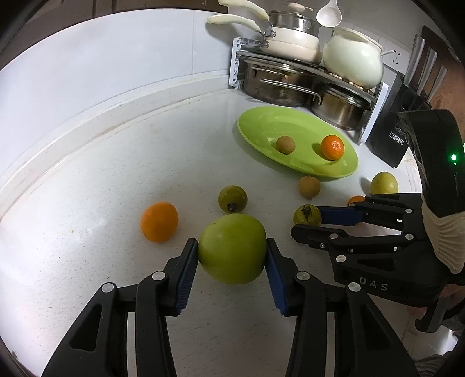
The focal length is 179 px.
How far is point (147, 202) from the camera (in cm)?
18.1
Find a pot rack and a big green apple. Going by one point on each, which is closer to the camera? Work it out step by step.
Pot rack: at (323, 73), depth ≈ 28.1 cm
Big green apple: at (232, 248), depth ≈ 9.8 cm
Comparison: 9.8 < 28.1
Closer to the camera: big green apple
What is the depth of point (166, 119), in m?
0.311
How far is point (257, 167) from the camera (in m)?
0.232
